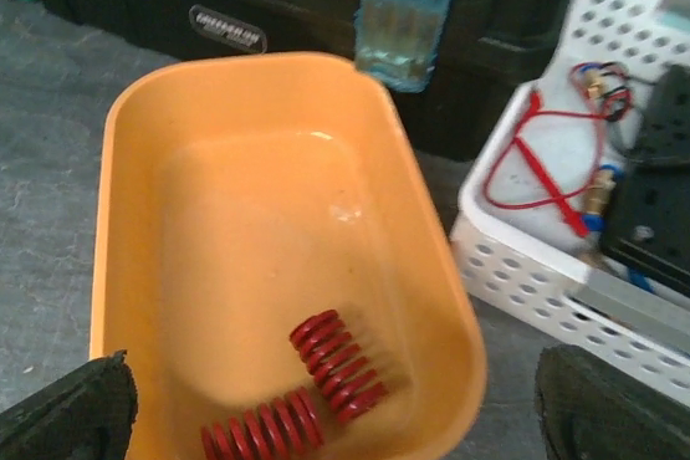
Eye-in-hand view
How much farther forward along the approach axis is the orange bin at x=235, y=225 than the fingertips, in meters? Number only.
0.198
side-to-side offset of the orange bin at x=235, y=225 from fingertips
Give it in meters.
left: 0.056
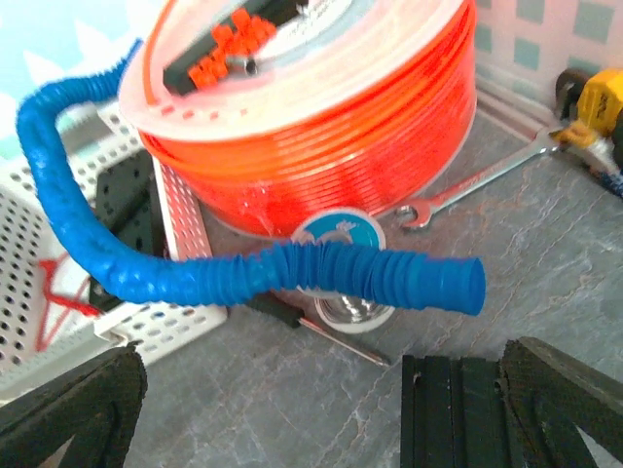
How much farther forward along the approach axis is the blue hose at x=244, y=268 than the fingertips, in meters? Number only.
0.097
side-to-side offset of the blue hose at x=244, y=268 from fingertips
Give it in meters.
left: 0.036
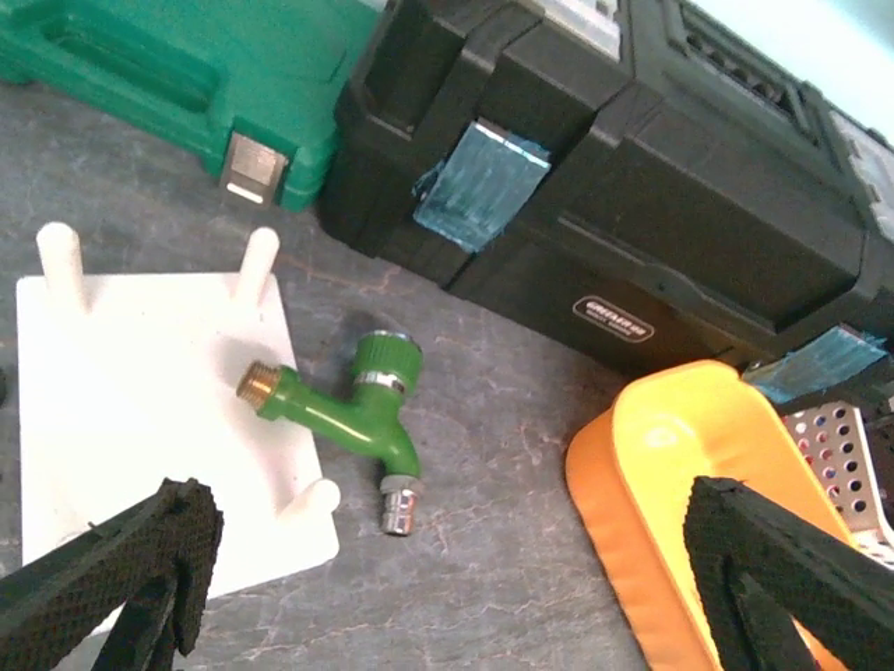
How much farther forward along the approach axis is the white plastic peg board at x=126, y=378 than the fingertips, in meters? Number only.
0.148
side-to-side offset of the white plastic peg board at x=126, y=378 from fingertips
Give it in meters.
left: 0.157
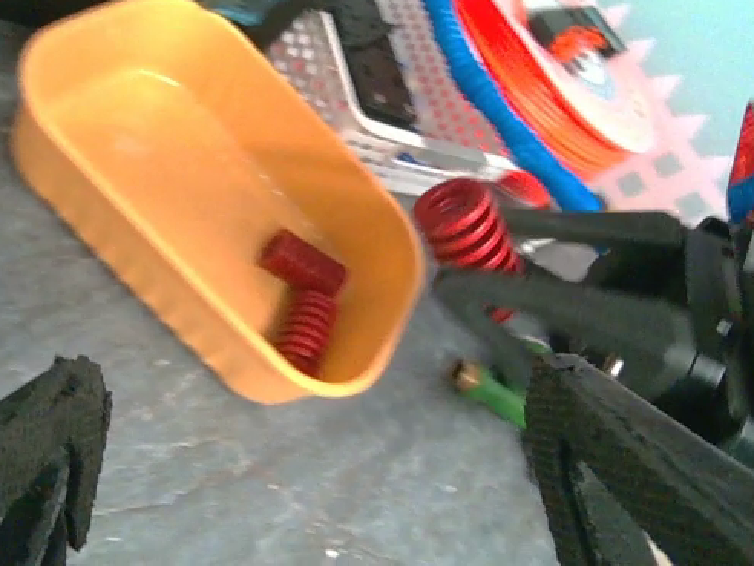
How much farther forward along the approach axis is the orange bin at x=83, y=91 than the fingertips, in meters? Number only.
0.283
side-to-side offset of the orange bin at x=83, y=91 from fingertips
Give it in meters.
left: 0.148
